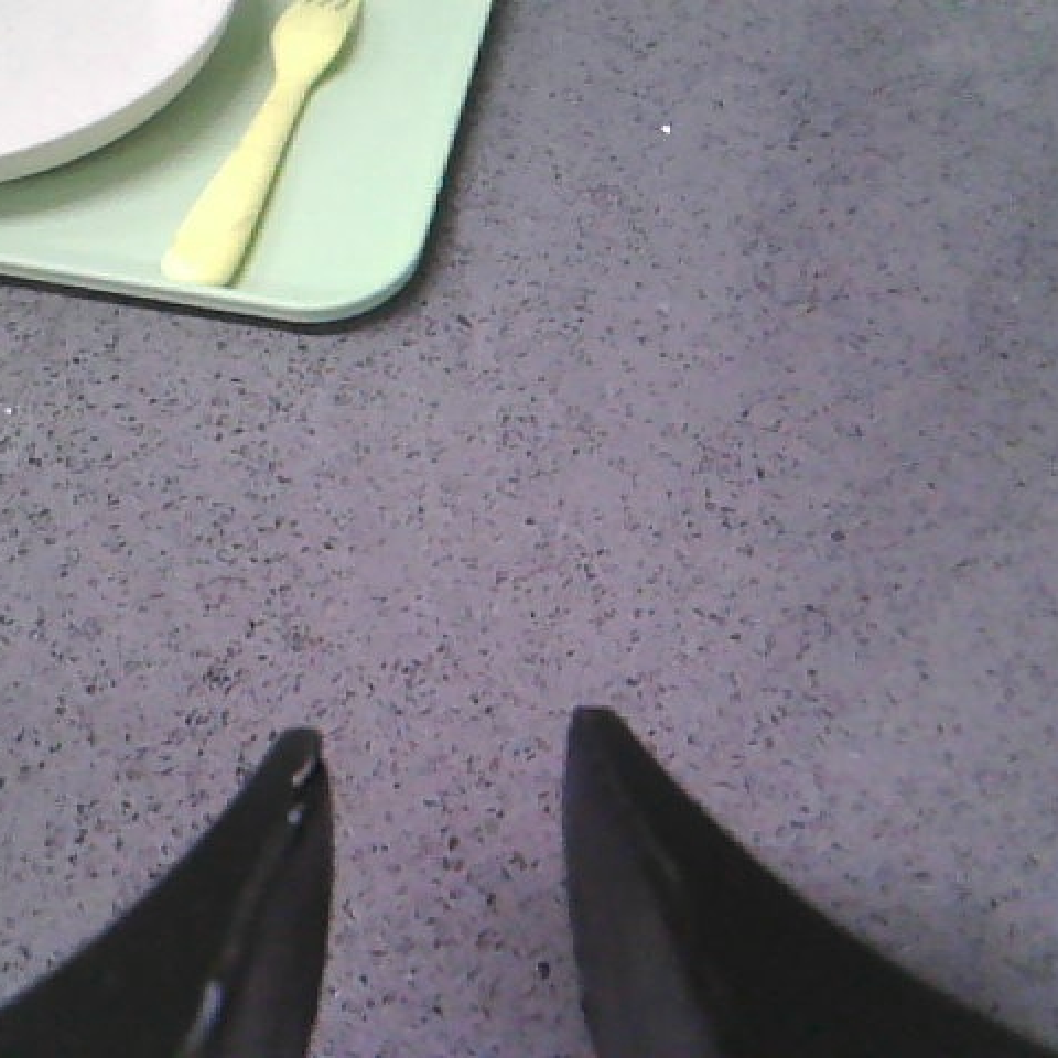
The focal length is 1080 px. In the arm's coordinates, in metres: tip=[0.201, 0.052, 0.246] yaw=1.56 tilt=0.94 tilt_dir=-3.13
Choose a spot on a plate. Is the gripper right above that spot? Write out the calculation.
Plate: pixel (34, 82)
Where the gripper would land: (489, 1006)
Offset right in the picture ~ -0.147 m
Offset up in the picture ~ 0.300 m
Picture right, in the arm's axes = (cos(yaw), sin(yaw)) = (cos(1.56), sin(1.56)) = (0.011, 1.000)
Picture up, in the arm's axes = (-sin(yaw), cos(yaw)) = (-1.000, 0.011)
Move = offset right * picture right + offset up * picture up = -0.147 * (0.011, 1.000) + 0.300 * (-1.000, 0.011) = (-0.302, -0.144) m
Goal = tip + move = (0.201, 0.052) + (-0.302, -0.144) = (-0.101, -0.092) m
Distance to move = sqrt((-0.302)**2 + (-0.144)**2) = 0.335 m
Lined up (within 0.02 m)? 0.335 >= 0.02, so no
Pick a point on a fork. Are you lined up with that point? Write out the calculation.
Fork: pixel (201, 236)
Where the gripper would land: (489, 1006)
Offset right in the picture ~ -0.081 m
Offset up in the picture ~ 0.222 m
Picture right, in the arm's axes = (cos(yaw), sin(yaw)) = (cos(1.56), sin(1.56)) = (0.011, 1.000)
Picture up, in the arm's axes = (-sin(yaw), cos(yaw)) = (-1.000, 0.011)
Move = offset right * picture right + offset up * picture up = -0.081 * (0.011, 1.000) + 0.222 * (-1.000, 0.011) = (-0.223, -0.079) m
Goal = tip + move = (0.201, 0.052) + (-0.223, -0.079) = (-0.022, -0.027) m
Distance to move = sqrt((-0.223)**2 + (-0.079)**2) = 0.237 m
Lined up (within 0.02 m)? 0.237 >= 0.02, so no
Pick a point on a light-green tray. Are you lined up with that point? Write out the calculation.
Light-green tray: pixel (93, 221)
Where the gripper would land: (489, 1006)
Offset right in the picture ~ -0.117 m
Offset up in the picture ~ 0.232 m
Picture right, in the arm's axes = (cos(yaw), sin(yaw)) = (cos(1.56), sin(1.56)) = (0.011, 1.000)
Picture up, in the arm's axes = (-sin(yaw), cos(yaw)) = (-1.000, 0.011)
Move = offset right * picture right + offset up * picture up = -0.117 * (0.011, 1.000) + 0.232 * (-1.000, 0.011) = (-0.233, -0.114) m
Goal = tip + move = (0.201, 0.052) + (-0.233, -0.114) = (-0.032, -0.062) m
Distance to move = sqrt((-0.233)**2 + (-0.114)**2) = 0.259 m
Lined up (within 0.02 m)? 0.259 >= 0.02, so no
